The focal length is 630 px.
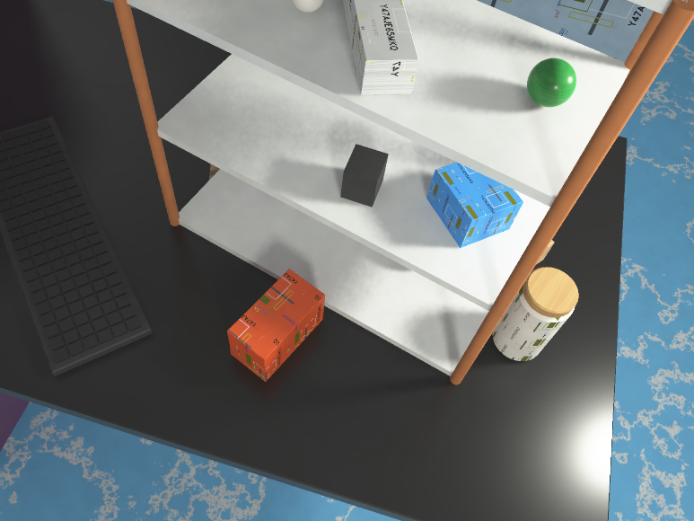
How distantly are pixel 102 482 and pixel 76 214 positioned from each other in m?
0.972

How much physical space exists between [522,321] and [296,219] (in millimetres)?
365

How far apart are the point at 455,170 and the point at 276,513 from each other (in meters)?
1.214

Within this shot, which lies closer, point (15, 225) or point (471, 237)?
point (471, 237)

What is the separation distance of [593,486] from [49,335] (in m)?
0.719

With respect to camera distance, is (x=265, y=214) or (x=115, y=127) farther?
(x=115, y=127)

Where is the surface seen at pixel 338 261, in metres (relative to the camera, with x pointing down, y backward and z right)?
(0.002, -0.919, -0.012)

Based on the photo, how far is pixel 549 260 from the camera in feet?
3.174

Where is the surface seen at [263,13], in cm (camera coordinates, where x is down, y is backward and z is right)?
(-24.2, -61.8, -8.2)

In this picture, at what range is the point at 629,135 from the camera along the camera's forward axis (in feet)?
8.106

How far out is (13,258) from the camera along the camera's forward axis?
0.874m

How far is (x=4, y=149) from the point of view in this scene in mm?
970

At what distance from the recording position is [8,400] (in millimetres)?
1606

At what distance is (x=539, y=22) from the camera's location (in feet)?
4.247

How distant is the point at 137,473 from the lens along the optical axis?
163.7 centimetres

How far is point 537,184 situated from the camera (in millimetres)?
529

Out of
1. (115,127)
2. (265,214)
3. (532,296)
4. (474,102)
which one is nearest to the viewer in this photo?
(474,102)
